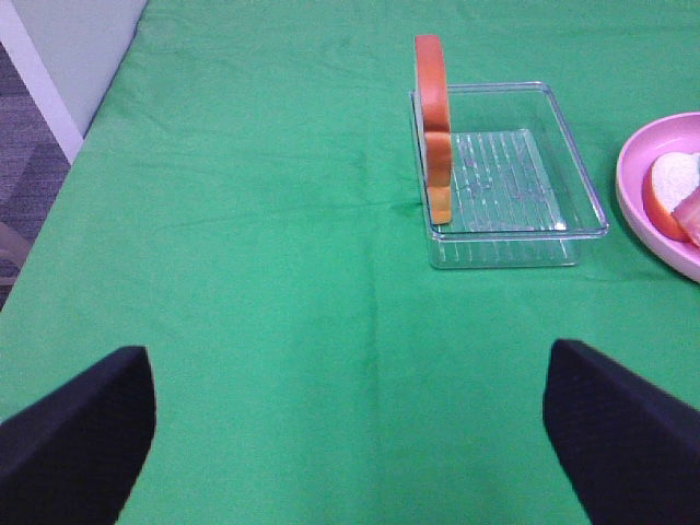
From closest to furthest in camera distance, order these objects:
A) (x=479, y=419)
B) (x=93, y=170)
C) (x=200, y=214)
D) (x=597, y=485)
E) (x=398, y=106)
(x=597, y=485)
(x=479, y=419)
(x=200, y=214)
(x=93, y=170)
(x=398, y=106)

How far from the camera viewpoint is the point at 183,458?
355 mm

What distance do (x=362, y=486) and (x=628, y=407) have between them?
11.19 inches

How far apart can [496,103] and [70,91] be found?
1.429ft

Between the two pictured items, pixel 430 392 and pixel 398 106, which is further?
pixel 398 106

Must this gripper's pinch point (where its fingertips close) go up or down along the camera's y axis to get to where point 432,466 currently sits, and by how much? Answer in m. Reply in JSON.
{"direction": "down", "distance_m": 0.113}

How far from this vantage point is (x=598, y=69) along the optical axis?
61.6 centimetres

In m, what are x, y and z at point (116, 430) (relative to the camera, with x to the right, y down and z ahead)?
(-0.044, 0.036, 0.103)

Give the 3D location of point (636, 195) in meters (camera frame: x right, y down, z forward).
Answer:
(0.252, -0.038, 0.475)

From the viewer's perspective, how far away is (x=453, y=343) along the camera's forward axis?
0.40 meters

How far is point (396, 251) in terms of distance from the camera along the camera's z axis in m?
0.46

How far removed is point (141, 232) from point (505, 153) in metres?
0.35

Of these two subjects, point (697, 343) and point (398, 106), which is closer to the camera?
point (697, 343)

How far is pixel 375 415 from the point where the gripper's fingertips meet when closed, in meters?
0.26

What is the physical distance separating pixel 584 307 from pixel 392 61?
37.1 cm

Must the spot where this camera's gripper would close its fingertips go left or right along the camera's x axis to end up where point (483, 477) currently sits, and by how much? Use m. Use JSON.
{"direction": "right", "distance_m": 0.085}

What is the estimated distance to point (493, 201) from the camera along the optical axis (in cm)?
49.0

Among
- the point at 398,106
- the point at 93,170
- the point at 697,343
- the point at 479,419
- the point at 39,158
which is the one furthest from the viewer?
the point at 39,158

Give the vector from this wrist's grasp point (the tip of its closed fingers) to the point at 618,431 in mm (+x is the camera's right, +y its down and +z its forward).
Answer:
(46, 1, -29)

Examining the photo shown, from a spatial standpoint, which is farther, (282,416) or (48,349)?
(48,349)

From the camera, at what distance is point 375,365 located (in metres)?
0.39

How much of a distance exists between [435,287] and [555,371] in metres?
0.32

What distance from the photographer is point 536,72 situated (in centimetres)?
61.8

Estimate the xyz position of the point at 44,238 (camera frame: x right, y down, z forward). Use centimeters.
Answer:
(-26.8, 0.0, 48.1)

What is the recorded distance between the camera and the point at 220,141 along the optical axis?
0.56 meters

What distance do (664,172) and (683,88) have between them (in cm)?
17.3

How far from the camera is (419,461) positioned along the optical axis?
1.143ft
